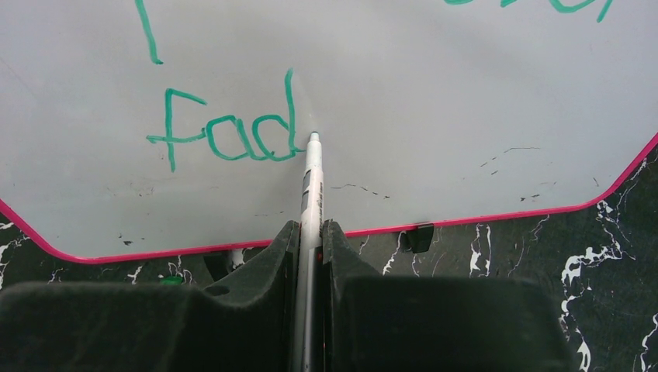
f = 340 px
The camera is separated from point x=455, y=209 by 24.3 centimeters.
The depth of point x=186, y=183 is 19.9 centimeters.
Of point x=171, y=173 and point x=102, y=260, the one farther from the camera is point x=102, y=260.
